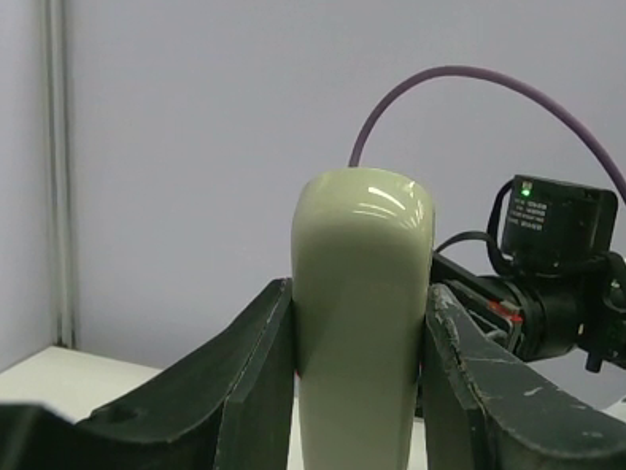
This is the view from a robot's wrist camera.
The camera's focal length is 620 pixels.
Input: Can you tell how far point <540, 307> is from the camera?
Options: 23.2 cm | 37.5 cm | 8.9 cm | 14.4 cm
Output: 37.5 cm
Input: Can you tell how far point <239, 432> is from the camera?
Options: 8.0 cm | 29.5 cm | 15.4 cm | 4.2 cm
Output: 8.0 cm
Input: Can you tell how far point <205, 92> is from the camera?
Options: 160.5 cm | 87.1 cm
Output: 87.1 cm
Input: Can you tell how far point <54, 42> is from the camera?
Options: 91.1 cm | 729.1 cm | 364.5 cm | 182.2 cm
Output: 91.1 cm
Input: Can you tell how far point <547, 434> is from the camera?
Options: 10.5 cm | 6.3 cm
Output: 6.3 cm
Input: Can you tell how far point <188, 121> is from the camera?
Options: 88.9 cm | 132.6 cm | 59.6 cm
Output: 88.9 cm
